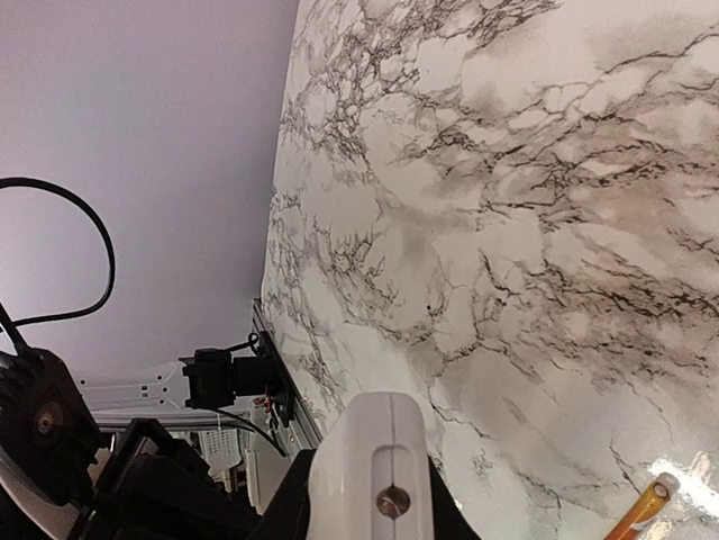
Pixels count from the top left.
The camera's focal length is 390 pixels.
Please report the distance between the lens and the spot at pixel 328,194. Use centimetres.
39.9 cm
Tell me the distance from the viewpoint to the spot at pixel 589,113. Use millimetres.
131 mm
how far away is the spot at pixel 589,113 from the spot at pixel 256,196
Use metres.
0.630 m
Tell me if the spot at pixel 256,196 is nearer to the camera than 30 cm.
no
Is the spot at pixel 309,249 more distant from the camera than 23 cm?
yes
